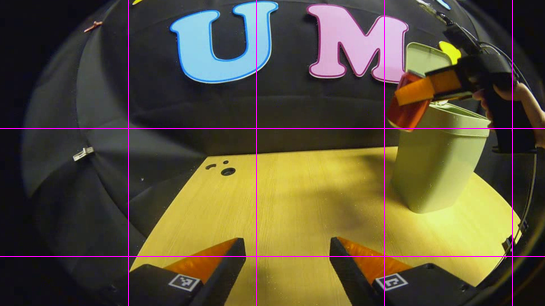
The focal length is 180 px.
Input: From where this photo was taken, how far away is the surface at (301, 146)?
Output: approx. 65.6 centimetres
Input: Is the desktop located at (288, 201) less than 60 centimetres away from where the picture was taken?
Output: yes
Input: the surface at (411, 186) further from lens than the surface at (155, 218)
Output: no
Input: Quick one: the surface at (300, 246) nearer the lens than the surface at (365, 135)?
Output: yes
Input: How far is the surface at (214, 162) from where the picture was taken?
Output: approx. 68.4 centimetres
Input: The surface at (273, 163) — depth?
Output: approx. 63.6 centimetres
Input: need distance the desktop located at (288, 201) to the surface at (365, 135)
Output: approx. 41.3 centimetres
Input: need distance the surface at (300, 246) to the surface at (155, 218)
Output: approx. 67.3 centimetres
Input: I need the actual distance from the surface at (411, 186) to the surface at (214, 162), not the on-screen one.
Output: approx. 67.7 centimetres
